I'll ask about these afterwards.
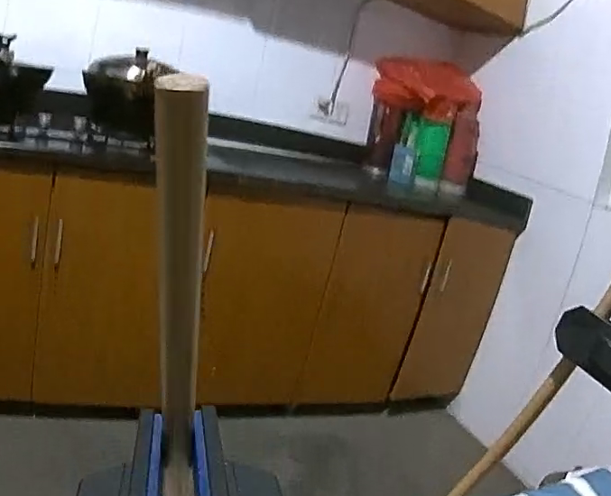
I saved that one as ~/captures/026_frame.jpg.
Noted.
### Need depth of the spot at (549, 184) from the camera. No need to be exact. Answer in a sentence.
From the lens, the spot at (549, 184) is about 1.8m away.

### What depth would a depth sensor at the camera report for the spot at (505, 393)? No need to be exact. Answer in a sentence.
The image puts the spot at (505, 393) at a depth of 1.9m.

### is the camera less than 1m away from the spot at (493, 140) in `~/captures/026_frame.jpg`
nope

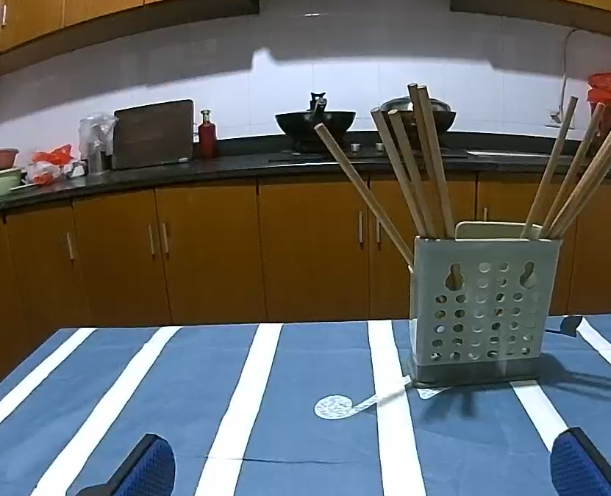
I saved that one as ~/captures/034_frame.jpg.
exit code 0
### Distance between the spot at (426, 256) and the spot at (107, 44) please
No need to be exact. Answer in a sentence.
Taking depth into account, the spot at (426, 256) and the spot at (107, 44) are 2.2m apart.

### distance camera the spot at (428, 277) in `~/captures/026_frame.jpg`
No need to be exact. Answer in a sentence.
The spot at (428, 277) in `~/captures/026_frame.jpg` sits 1.8m from the camera.

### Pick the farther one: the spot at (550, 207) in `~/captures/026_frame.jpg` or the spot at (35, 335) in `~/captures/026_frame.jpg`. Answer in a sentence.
Between the spot at (550, 207) in `~/captures/026_frame.jpg` and the spot at (35, 335) in `~/captures/026_frame.jpg`, the more distant from the lens is the spot at (550, 207) in `~/captures/026_frame.jpg`.

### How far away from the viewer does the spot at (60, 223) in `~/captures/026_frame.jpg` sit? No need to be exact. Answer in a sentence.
The depth of the spot at (60, 223) in `~/captures/026_frame.jpg` is 1.2m.

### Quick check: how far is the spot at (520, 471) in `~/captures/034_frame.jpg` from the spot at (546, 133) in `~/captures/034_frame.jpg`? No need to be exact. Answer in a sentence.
The direct distance between the spot at (520, 471) in `~/captures/034_frame.jpg` and the spot at (546, 133) in `~/captures/034_frame.jpg` works out to 2.1m.

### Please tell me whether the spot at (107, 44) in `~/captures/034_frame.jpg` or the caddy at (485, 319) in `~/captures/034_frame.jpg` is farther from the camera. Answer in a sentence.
Between the spot at (107, 44) in `~/captures/034_frame.jpg` and the caddy at (485, 319) in `~/captures/034_frame.jpg`, the one lying at greater depth is the spot at (107, 44) in `~/captures/034_frame.jpg`.

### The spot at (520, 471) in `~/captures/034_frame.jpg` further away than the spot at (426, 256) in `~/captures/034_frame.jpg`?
nope

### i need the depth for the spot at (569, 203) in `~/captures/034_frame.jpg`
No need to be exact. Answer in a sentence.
The depth of the spot at (569, 203) in `~/captures/034_frame.jpg` is 0.3m.

